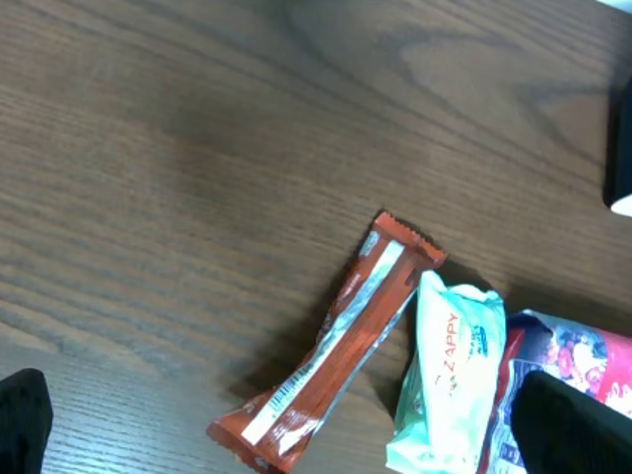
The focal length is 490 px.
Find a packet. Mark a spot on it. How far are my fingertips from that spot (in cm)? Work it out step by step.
Where the fingertips would meet: at (275, 397), depth: about 9.5 cm
Packet: at (266, 431), depth: about 25.4 cm
Ahead = object depth - fingertip depth = 25.4 - 9.5 = 15.9 cm
Right of the fingertips: about -0.7 cm
Down from the fingertips: about 7.4 cm
Distance = sqrt(ahead^2 + right^2 + down^2) = sqrt(15.9^2 + (-0.7)^2 + 7.4^2) = 17.6 cm
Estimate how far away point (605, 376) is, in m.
0.274
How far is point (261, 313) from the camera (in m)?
0.299
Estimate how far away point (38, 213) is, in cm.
28.3
